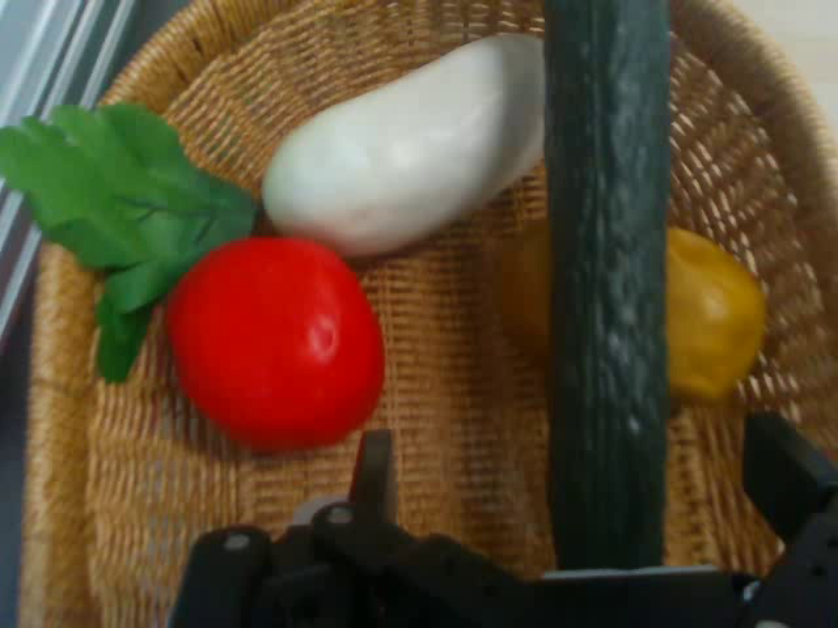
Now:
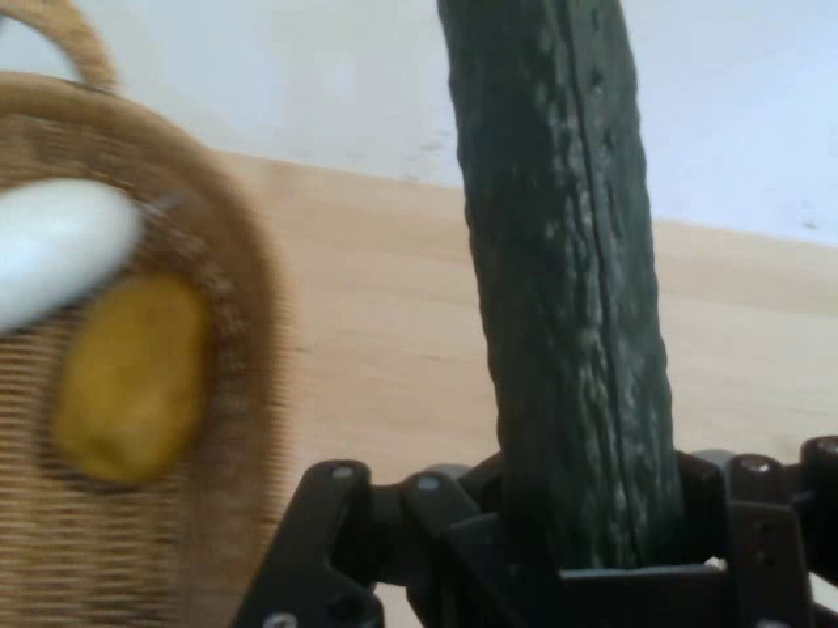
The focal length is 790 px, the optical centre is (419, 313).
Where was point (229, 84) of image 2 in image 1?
out of view
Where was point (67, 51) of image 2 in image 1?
out of view
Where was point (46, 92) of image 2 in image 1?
out of view
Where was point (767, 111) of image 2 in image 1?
out of view
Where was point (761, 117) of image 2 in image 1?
out of view
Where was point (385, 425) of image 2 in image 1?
out of view
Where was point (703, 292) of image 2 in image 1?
out of view
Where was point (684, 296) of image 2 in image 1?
out of view
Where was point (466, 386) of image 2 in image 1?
out of view
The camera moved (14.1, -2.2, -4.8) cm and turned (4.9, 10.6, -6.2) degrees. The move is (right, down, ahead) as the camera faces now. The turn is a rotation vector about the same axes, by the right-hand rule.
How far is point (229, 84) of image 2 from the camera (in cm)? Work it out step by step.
Same point in image 1: out of view, so can't triangulate
Depth by eye: about 46.8 cm
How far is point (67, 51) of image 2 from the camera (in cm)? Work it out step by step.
Same point in image 1: out of view, so can't triangulate
Depth by eye: about 44.1 cm
